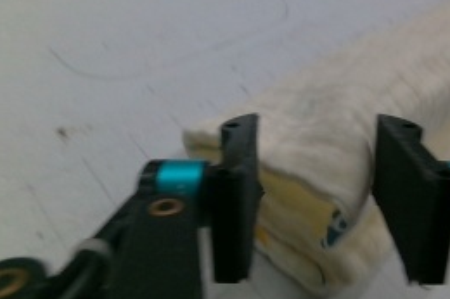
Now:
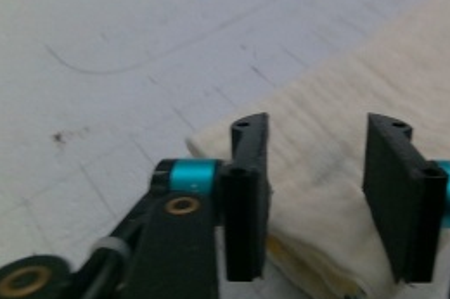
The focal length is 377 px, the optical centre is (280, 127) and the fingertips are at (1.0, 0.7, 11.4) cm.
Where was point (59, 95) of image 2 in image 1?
[62, 94]
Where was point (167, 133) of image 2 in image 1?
[164, 137]
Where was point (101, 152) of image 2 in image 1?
[102, 149]
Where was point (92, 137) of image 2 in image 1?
[94, 134]
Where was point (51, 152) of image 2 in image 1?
[54, 145]
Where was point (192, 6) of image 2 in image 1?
[187, 27]
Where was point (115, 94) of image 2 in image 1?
[116, 98]
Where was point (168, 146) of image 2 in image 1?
[165, 147]
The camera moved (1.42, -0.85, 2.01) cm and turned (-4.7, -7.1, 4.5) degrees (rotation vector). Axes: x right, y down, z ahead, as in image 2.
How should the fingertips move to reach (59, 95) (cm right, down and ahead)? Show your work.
Same point in image 1: (62, 94)
Lens distortion: small
Corrected for the turn = (62, 94) rotated by (4.7, 7.1, -4.5) degrees = (116, 80)
Shift in x = 116 - 59 = 57 px
Pixels from centre = 116 - 280 = -164 px
Depth = (focal length · move right - pixels from centre · move ahead) / shift = (377 · 1.42 - (-164) · 2.01) / 57 = (535.34 - (-329.64)) / 57 = 864.98 / 57 = 15.2 cm
Right of the camera = (x - centre x) · depth / focal length = (59 - 280) · 15.2 / 377 = -8.9 cm
Down from the camera = (y - centre y) · depth / focal length = (95 - 127) · 15.2 / 377 = -1.3 cm
From the fingertips = (right, down, depth) - fingertips = (-8.9, -1.3, 15.2) - (1.0, 0.7, 11.4) = (-9.9, -2.0, 3.8) cm
If I closed now, would that point be between the fingertips? no
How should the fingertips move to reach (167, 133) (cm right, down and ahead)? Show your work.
Same point in image 1: (164, 137)
Lens distortion: small
Corrected for the turn = (164, 137) rotated by (4.7, 7.1, -4.5) degrees = (213, 113)
Shift in x = 213 - 167 = 46 px
Pixels from centre = 213 - 280 = -67 px
Depth = (focal length · move right - pixels from centre · move ahead) / shift = (377 · 1.42 - (-67) · 2.01) / 46 = (535.34 - (-134.67)) / 46 = 670.01 / 46 = 14.6 cm
Right of the camera = (x - centre x) · depth / focal length = (167 - 280) · 14.6 / 377 = -4.4 cm
Down from the camera = (y - centre y) · depth / focal length = (133 - 127) · 14.6 / 377 = 0.2 cm
From the fingertips = (right, down, depth) - fingertips = (-4.4, 0.2, 14.6) - (1.0, 0.7, 11.4) = (-5.4, -0.5, 3.2) cm
If I closed now, would that point be between the fingertips? no
